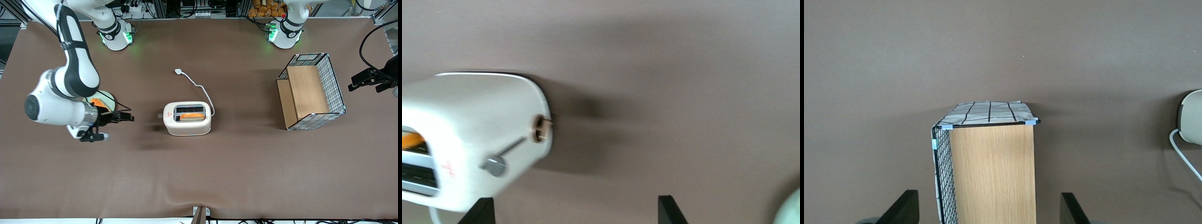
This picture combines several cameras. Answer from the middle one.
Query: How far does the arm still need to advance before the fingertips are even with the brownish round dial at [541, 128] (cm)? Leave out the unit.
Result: 22.8
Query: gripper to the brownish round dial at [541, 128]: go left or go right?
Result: left
